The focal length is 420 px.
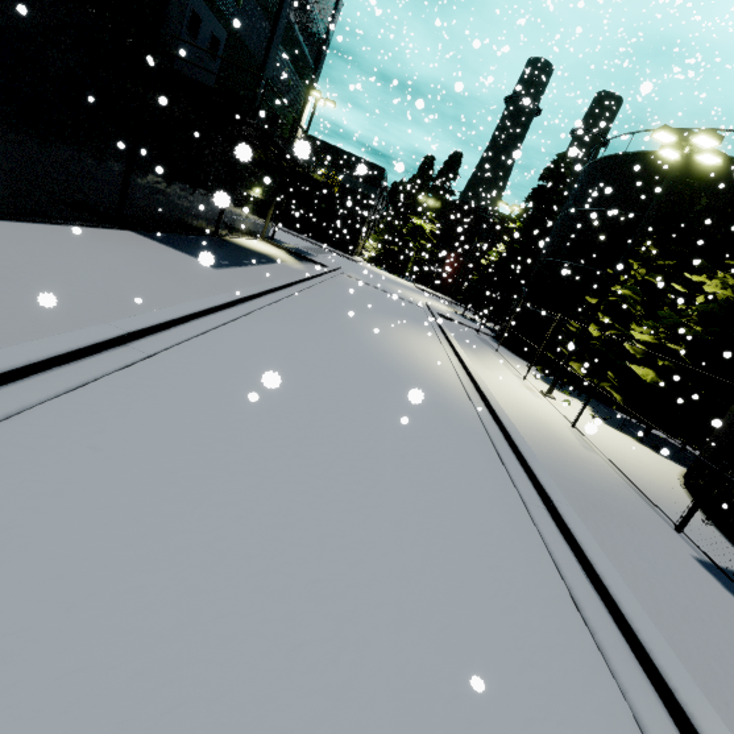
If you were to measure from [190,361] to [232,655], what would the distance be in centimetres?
512

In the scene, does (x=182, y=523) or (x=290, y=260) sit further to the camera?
(x=290, y=260)

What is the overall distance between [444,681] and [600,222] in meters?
25.1

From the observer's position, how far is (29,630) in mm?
2639

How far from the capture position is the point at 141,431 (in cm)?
489

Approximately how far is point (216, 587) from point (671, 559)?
24.7 ft

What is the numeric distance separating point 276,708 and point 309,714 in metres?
0.22

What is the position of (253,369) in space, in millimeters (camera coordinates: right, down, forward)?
(-2088, 57, 7877)

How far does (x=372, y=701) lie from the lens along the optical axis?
3.00 metres

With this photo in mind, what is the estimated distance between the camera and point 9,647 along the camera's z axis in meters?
2.52

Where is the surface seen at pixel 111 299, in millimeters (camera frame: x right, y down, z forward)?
(-5296, -1386, 8947)

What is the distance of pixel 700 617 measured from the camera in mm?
5849

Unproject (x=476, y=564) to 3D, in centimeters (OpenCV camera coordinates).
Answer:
(131, 236, 495)

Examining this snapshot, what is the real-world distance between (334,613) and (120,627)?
1.59 m

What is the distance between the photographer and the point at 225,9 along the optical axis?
51.0 feet

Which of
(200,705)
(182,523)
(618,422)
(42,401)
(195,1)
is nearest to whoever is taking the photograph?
(200,705)

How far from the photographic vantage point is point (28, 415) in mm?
4426

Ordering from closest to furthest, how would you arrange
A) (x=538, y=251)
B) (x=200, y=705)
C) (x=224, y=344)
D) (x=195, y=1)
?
(x=200, y=705) < (x=224, y=344) < (x=195, y=1) < (x=538, y=251)

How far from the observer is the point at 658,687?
4011 mm

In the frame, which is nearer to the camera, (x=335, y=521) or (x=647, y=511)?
(x=335, y=521)

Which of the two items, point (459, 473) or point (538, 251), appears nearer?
point (459, 473)

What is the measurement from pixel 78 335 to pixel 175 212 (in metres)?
13.8

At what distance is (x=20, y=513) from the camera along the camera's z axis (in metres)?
3.36
